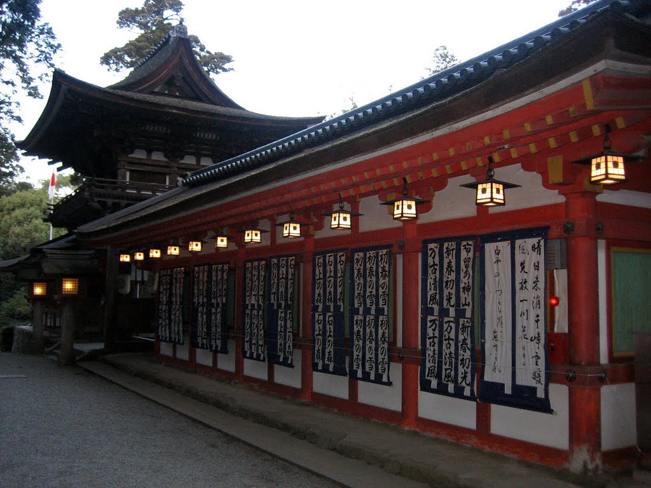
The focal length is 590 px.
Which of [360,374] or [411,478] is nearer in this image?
[411,478]

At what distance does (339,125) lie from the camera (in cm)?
933

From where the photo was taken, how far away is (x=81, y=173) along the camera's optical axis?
91.2 ft

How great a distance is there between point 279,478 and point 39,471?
111 inches

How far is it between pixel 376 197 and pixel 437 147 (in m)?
2.86

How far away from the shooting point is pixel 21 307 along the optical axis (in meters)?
32.5

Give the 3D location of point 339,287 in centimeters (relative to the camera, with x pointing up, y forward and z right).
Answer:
(-72, 981, 23)

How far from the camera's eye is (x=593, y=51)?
4383mm

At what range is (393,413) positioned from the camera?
28.0ft

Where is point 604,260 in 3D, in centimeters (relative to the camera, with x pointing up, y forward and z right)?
(-18, 633, 298)

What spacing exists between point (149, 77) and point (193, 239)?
10.9 m

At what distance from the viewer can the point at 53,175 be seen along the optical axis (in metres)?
39.5

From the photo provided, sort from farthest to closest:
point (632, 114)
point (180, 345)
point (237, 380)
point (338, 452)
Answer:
point (180, 345) → point (237, 380) → point (338, 452) → point (632, 114)

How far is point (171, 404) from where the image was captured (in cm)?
1126

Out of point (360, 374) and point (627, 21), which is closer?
point (627, 21)

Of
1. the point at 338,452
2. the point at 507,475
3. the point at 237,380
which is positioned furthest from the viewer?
the point at 237,380

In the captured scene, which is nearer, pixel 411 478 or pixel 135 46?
pixel 411 478

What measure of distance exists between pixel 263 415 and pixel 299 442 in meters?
1.38

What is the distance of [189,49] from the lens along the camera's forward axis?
23.6 m

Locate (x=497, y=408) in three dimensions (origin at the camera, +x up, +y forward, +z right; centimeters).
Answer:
(-194, 698, 203)

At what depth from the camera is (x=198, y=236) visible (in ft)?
47.8

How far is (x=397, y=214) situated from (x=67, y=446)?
18.1 feet

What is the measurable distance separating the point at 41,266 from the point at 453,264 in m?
14.2
